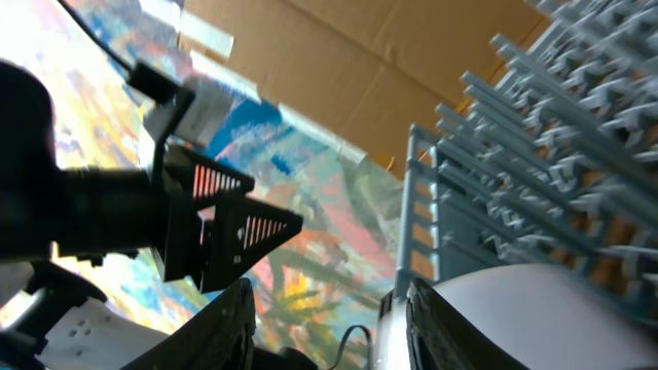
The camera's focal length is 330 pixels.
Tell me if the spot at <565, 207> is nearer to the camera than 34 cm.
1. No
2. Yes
2
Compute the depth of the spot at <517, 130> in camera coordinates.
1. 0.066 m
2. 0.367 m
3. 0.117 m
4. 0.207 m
2
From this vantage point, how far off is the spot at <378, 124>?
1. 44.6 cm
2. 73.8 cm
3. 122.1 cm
2
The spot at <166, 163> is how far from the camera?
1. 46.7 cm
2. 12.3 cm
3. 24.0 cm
3
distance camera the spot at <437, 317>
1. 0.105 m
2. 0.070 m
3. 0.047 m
2
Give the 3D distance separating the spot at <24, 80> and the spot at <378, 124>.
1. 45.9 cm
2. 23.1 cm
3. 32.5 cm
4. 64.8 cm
4
